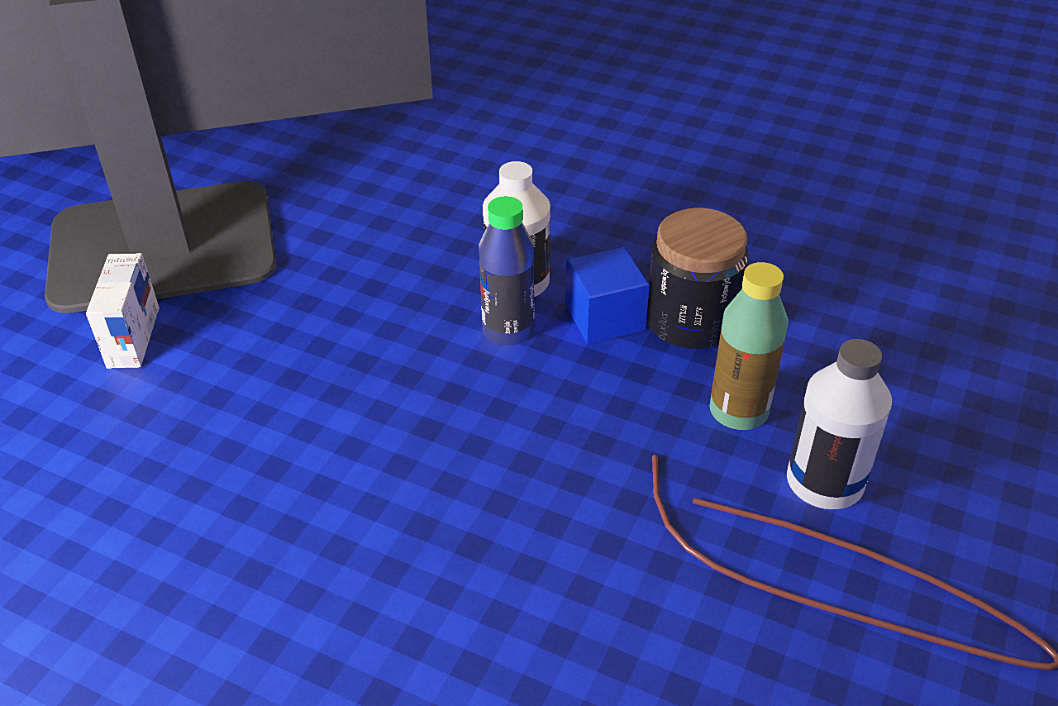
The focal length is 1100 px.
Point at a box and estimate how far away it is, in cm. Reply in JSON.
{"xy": [123, 311], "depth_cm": 95.6}
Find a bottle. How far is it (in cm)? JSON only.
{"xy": [750, 350], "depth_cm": 87.5}
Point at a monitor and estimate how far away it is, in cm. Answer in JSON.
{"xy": [181, 86], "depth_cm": 101.0}
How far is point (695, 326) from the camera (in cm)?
98.4
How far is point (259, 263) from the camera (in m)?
1.09
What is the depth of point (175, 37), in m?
0.98
